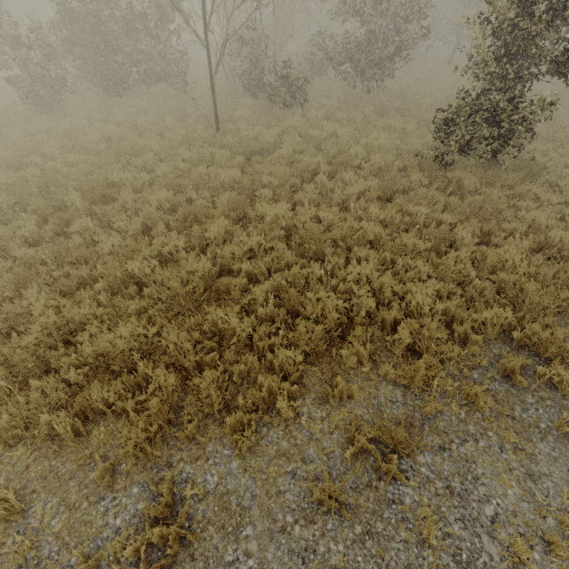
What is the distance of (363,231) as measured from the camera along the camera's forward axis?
6.01m

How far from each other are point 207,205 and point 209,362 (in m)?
4.55

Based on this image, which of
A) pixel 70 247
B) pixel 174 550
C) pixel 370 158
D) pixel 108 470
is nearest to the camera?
pixel 174 550

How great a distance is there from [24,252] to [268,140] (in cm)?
788

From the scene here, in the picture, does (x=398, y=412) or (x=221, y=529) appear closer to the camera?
(x=221, y=529)

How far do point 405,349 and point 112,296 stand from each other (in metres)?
5.29

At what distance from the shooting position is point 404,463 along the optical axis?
321 centimetres

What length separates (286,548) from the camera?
107 inches

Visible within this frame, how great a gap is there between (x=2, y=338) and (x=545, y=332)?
27.1ft

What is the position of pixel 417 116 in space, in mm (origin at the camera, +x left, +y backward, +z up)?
(-5595, -11977, 7092)

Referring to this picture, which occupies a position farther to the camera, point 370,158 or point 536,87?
point 536,87

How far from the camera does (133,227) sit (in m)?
6.31

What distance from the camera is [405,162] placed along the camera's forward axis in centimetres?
888

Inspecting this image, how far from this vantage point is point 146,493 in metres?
3.06

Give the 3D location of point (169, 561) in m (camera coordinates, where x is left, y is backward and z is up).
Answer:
(1.06, -2.61, -2.54)

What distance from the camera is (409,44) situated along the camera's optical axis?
12.6 metres

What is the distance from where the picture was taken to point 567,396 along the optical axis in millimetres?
3719

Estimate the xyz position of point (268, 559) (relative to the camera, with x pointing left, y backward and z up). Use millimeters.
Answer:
(146, -2676, -2588)

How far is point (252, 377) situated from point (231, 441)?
97 cm

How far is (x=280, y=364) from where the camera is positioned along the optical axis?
13.2 ft

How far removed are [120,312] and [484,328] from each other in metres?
6.07

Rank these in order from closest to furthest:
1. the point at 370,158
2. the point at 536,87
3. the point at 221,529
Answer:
the point at 221,529 < the point at 370,158 < the point at 536,87

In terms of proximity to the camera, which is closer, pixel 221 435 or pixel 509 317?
pixel 221 435
